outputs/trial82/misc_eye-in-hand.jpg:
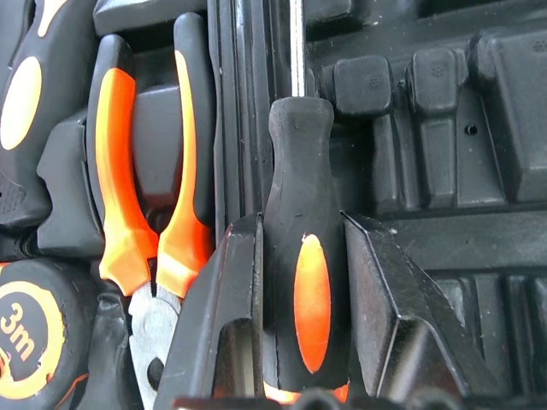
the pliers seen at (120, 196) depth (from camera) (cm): 12
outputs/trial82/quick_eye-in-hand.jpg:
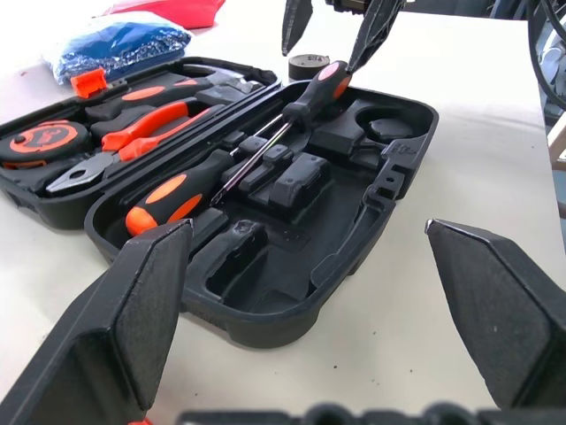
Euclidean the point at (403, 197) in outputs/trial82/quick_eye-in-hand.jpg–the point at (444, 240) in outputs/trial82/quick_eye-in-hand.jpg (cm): 13
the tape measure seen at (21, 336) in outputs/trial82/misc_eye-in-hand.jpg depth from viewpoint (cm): 13
